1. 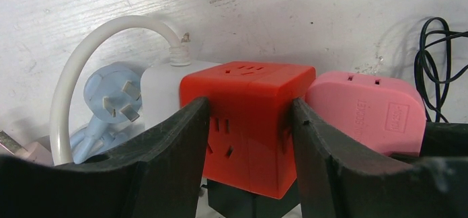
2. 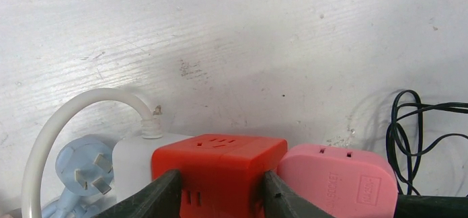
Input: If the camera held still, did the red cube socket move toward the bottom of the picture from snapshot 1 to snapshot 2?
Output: Yes.
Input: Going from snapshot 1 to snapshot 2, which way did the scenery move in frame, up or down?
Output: Down.
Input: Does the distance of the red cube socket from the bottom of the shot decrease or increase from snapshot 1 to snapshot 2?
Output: Decrease.
